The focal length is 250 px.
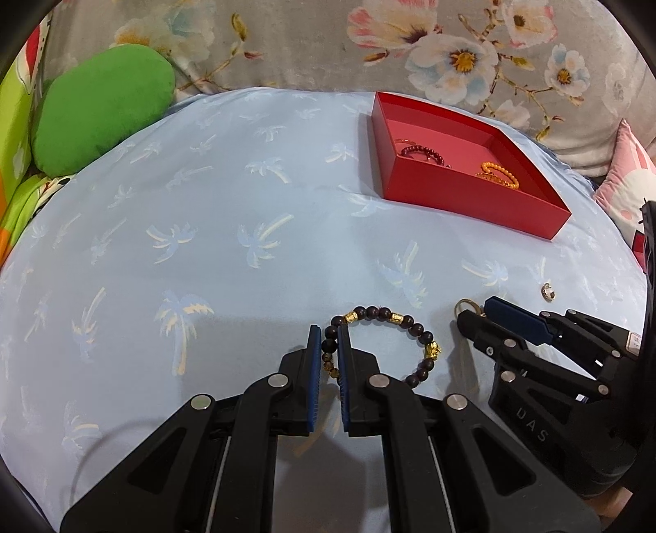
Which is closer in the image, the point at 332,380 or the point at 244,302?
the point at 332,380

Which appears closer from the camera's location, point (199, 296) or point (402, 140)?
point (199, 296)

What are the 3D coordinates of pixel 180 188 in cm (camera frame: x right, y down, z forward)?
(-14.5, -7.6, 20.9)

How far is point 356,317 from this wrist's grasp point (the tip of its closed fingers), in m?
0.023

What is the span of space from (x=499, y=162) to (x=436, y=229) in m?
0.289

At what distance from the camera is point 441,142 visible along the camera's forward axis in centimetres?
33.6

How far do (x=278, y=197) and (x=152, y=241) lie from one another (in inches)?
4.48

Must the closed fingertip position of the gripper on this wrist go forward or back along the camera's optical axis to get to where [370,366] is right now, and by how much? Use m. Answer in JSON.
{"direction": "back", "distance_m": 0.045}

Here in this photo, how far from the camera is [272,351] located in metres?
0.131

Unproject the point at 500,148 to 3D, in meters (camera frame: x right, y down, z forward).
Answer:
(0.302, -0.208, 0.332)

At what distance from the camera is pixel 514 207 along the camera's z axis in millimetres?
202

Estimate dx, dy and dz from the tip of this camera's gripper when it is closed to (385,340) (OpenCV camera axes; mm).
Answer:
(34, 9, 11)

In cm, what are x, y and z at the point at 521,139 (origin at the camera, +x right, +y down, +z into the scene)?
(43.7, -28.6, 39.0)

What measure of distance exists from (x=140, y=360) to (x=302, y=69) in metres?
0.566

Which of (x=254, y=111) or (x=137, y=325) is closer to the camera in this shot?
(x=137, y=325)

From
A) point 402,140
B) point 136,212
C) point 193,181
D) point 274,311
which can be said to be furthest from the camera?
point 402,140

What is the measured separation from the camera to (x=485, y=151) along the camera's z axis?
1.168ft

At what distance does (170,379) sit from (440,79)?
0.667m

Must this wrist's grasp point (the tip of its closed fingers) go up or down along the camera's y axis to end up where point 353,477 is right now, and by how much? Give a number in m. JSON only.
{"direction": "down", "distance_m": 0.070}

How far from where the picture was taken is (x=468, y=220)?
0.711ft

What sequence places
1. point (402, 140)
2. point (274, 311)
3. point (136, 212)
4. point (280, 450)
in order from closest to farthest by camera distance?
point (280, 450) < point (274, 311) < point (136, 212) < point (402, 140)

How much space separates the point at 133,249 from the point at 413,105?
42.6cm

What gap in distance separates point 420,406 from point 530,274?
210 millimetres

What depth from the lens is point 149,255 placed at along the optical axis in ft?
0.524

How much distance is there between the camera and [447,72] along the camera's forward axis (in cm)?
39.3

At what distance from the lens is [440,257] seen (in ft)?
0.606

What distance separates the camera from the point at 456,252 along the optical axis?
0.622 ft
